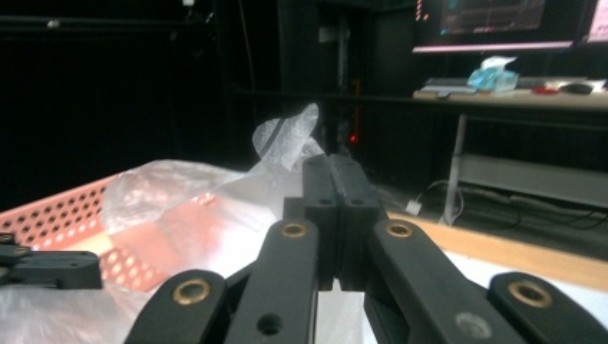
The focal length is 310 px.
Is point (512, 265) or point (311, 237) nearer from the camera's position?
point (311, 237)

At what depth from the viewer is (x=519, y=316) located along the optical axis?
0.051 m

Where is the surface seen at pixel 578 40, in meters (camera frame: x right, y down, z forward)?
(1.035, -0.493, 1.166)

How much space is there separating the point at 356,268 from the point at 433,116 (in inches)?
68.10

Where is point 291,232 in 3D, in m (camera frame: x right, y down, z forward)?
(-0.003, 0.014, 0.074)

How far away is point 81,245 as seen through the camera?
464mm

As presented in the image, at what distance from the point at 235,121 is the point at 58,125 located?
71.3cm

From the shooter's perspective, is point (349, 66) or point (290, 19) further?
point (349, 66)

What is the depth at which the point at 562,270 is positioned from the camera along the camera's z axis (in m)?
0.383

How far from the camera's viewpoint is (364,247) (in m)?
0.080

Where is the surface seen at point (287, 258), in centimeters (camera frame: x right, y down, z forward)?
(-0.3, 1.7, 6.3)

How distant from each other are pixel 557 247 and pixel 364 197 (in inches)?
71.60

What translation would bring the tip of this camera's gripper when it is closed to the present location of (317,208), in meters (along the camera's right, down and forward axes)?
(-0.005, 0.003, -0.033)

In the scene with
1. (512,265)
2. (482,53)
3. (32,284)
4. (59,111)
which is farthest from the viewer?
(482,53)

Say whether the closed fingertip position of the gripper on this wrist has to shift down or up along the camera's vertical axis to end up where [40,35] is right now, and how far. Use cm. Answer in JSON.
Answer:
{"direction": "up", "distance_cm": 41.2}

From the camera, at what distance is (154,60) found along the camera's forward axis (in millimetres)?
1295

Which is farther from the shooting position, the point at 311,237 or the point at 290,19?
the point at 290,19

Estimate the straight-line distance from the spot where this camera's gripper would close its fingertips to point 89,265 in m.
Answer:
0.157

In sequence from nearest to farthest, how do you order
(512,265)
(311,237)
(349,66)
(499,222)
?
(311,237) → (512,265) → (499,222) → (349,66)

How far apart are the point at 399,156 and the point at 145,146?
1.382 metres

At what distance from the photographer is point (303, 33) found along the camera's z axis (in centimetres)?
147.5

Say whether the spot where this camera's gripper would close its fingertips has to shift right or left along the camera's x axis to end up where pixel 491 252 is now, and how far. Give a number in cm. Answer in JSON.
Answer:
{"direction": "right", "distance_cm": 24.7}

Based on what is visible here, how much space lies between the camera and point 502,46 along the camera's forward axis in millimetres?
1297

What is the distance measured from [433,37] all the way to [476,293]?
160.8cm

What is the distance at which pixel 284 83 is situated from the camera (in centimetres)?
145.2

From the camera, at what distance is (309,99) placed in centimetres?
124.3

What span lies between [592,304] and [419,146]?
1507 mm
